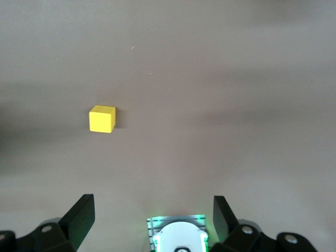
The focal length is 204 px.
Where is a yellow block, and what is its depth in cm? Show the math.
Pixel: (101, 119)
Endpoints: (101, 132), (103, 105)
Size in pixels = √((103 − 101)² + (132 − 105)²) = 27 px
Physical size ≈ 6.6 cm
Distance from the camera = focal length × physical size ÷ size in pixels = 204 × 6.6 ÷ 27 = 49.9 cm
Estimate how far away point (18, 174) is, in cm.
58.7
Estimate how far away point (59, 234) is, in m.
0.10
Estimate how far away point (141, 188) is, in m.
0.62
